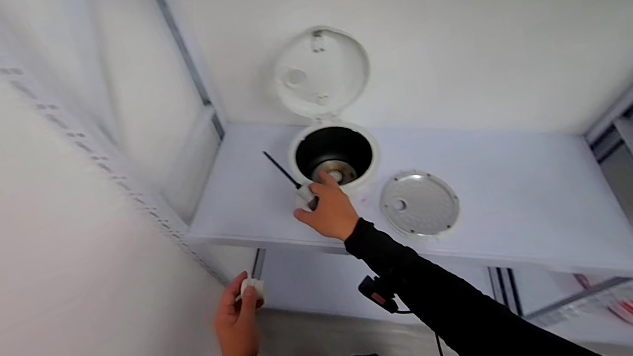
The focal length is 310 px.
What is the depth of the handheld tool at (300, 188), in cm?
60.4
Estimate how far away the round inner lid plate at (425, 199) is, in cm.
80.6
